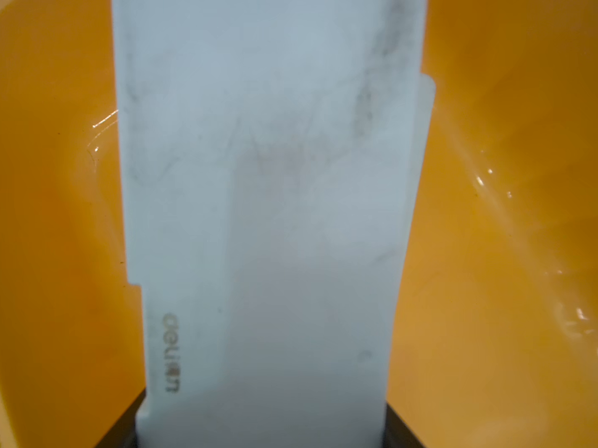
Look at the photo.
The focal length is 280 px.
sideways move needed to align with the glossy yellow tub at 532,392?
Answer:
Maybe 13.2 centimeters right.
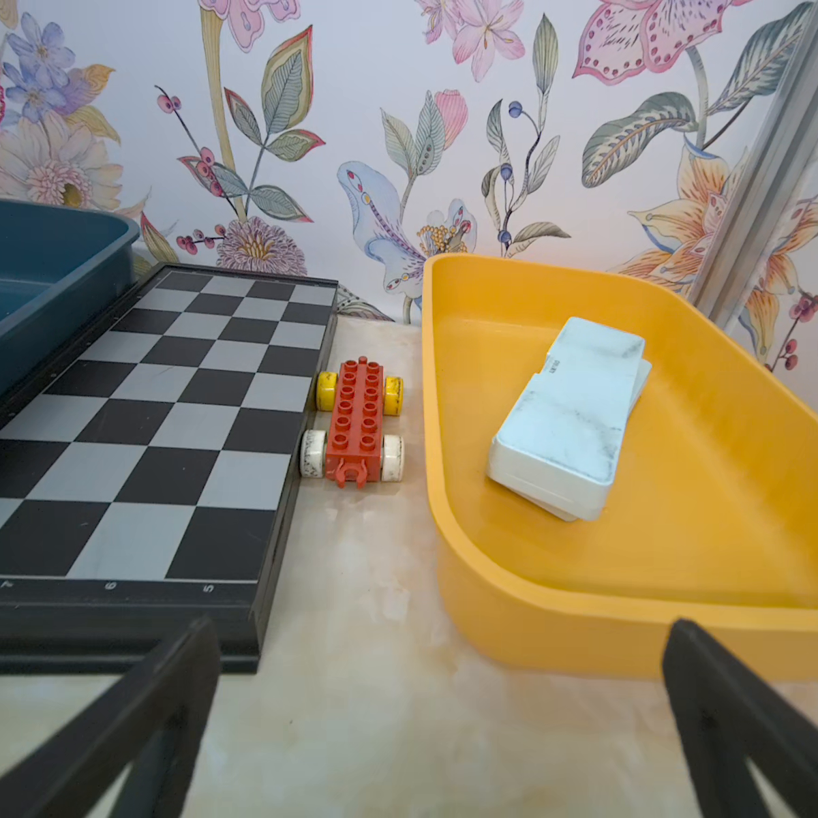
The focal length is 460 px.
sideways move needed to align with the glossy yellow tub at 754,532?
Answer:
Maybe 20.0 centimeters right.
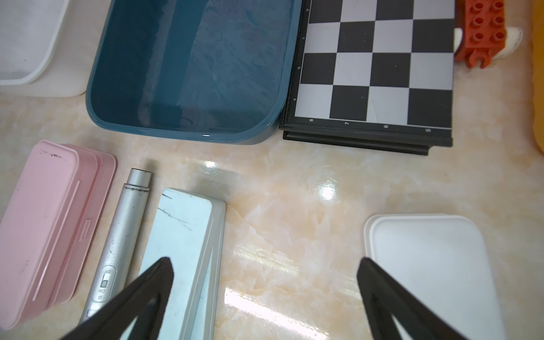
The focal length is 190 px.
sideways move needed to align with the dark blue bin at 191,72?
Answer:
Maybe 11.4 centimeters left.
